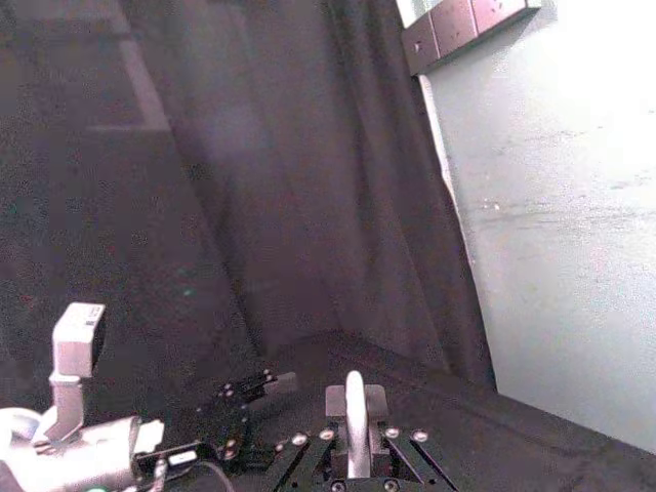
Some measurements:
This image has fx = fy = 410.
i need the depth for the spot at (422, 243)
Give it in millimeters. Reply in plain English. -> The spot at (422, 243) appears at a camera distance of 860 millimeters.
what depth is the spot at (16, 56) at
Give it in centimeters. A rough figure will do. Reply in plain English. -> The distance between the lens and the spot at (16, 56) is 66 centimeters.
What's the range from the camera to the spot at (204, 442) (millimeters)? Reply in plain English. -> The range from the camera to the spot at (204, 442) is 348 millimeters.
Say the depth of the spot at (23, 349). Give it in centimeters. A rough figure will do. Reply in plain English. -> The estimated depth of the spot at (23, 349) from the camera is 69 centimeters.
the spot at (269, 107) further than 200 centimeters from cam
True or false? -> false
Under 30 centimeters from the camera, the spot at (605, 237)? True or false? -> false
